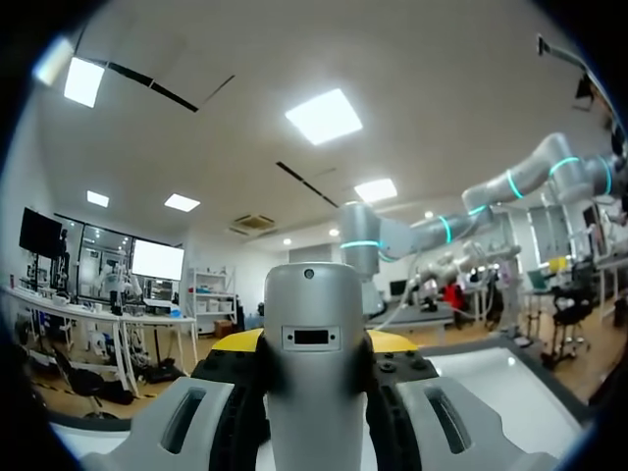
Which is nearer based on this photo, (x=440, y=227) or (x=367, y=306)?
(x=367, y=306)

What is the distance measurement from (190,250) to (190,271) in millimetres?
497

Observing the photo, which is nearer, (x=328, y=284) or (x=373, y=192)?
(x=328, y=284)

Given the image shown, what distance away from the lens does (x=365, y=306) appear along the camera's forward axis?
1.535 feet

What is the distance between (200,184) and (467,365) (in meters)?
3.514

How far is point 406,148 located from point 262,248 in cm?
464.0

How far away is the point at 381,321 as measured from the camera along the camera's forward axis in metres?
1.584

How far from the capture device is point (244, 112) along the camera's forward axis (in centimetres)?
168.3

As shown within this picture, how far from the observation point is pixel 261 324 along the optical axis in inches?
200.68

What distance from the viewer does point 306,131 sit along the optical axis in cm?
194.4

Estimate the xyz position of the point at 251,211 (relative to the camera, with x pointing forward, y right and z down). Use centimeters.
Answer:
(391.3, -131.9, -61.7)

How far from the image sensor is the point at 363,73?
132.8 centimetres

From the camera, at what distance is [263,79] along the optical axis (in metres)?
1.347

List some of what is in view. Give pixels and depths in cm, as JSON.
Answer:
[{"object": "probe", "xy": [314, 364], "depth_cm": 7.5}]

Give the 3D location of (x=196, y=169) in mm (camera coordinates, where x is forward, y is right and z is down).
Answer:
(2401, -1694, -1022)

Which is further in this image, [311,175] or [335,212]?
[335,212]

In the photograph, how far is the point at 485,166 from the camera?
7.858 feet

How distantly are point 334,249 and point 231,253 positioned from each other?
2723 mm
